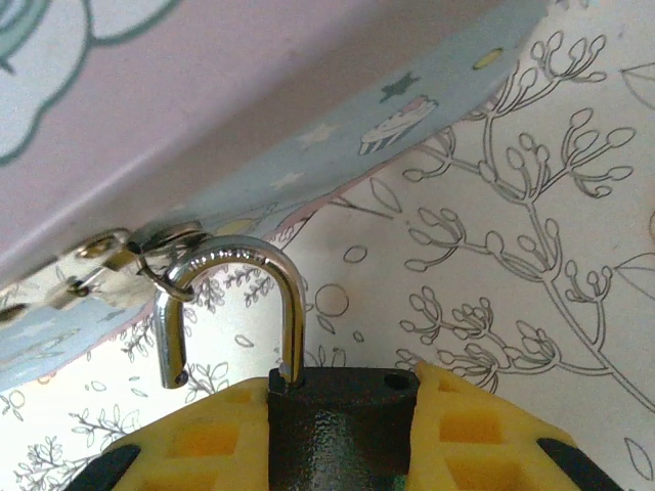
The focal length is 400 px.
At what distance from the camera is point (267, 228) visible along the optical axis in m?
0.10

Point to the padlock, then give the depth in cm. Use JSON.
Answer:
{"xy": [340, 443], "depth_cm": 7.5}

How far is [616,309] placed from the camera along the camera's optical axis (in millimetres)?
94

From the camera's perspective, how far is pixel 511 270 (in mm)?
98

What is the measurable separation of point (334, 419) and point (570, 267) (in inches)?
2.63

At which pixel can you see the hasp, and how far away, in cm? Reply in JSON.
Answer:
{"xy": [114, 257], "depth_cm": 5.9}

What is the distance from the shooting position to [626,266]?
0.306 feet

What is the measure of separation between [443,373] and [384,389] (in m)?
0.02

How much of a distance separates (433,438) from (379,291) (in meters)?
0.04

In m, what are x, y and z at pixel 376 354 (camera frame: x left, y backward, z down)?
(-0.012, -0.105, 0.029)

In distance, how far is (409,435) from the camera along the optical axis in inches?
2.56

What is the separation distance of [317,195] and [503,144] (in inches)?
1.89

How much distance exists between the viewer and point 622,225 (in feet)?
0.31

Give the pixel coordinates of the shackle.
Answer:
(247, 268)

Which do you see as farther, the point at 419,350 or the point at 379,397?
the point at 419,350

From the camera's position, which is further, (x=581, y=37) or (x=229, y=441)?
(x=581, y=37)

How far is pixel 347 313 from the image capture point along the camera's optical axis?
106mm

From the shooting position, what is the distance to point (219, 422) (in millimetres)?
71

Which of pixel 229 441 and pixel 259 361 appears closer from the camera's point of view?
pixel 229 441

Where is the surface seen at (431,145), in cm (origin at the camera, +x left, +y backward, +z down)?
(-2.6, -10.2, -2.5)
